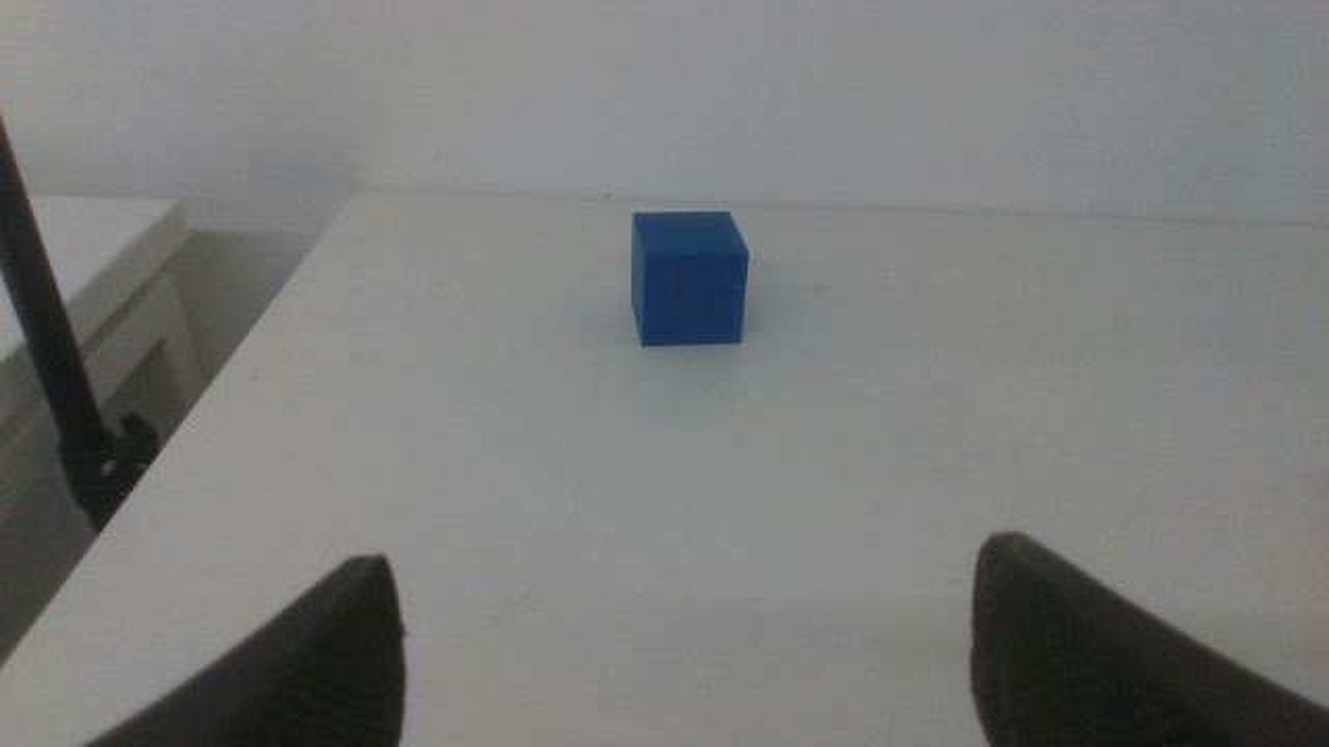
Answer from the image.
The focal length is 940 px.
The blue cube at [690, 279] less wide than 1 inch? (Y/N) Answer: N
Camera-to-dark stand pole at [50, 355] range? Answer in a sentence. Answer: The depth is 17.1 inches.
